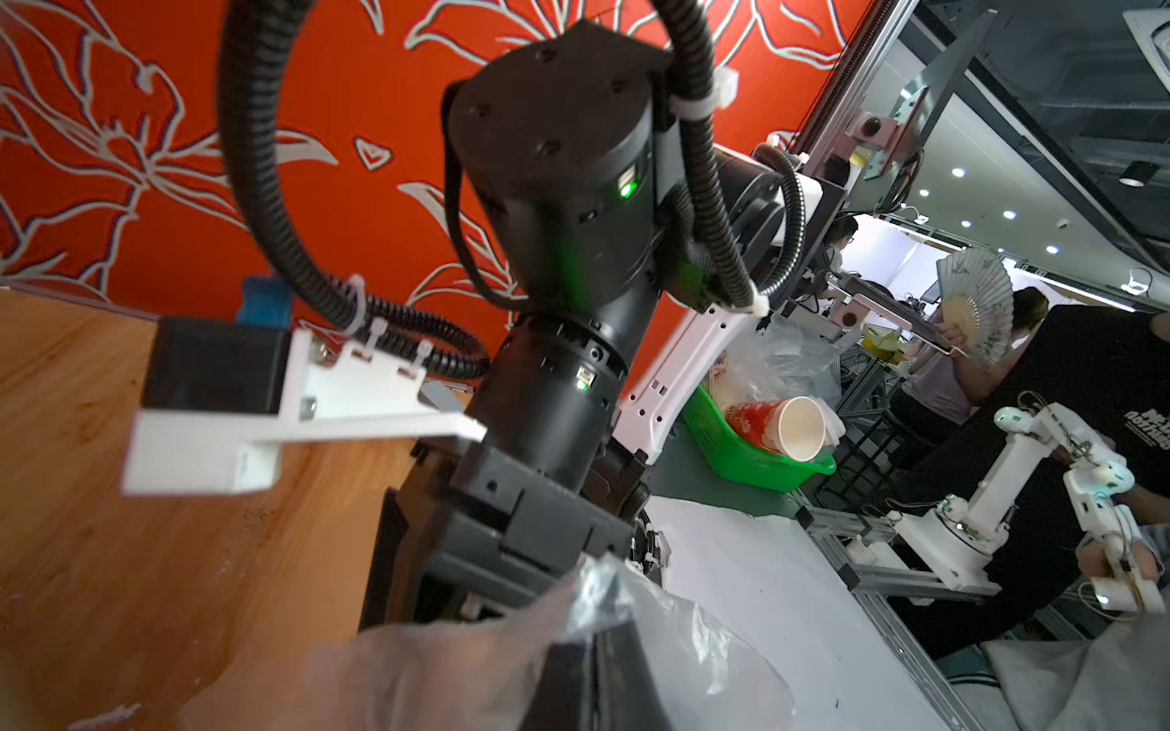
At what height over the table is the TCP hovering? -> around 299 mm
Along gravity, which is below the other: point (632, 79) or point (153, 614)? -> point (153, 614)
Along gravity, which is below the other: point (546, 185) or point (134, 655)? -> point (134, 655)
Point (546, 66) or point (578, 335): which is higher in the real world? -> point (546, 66)
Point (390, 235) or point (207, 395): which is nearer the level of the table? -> point (390, 235)
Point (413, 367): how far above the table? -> around 288 mm
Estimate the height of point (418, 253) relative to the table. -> around 145 mm
